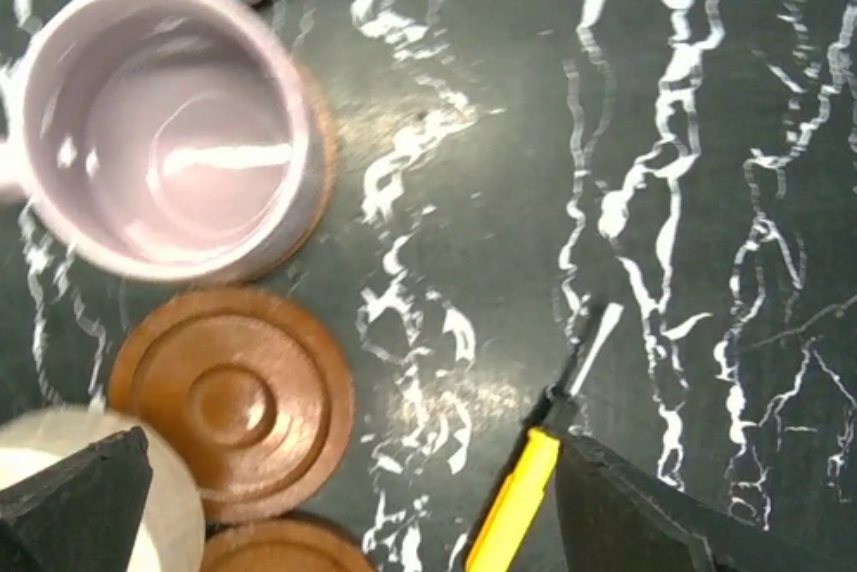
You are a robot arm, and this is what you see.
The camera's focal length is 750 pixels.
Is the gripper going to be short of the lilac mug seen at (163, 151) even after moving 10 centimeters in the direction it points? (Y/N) Y
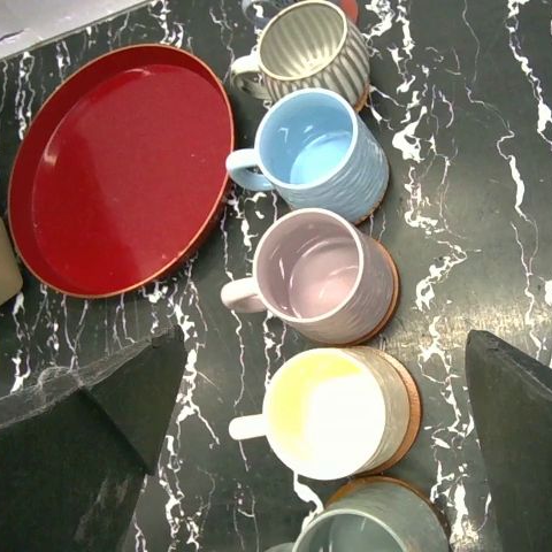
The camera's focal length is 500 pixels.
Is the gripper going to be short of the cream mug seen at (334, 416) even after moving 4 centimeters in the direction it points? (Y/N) Y
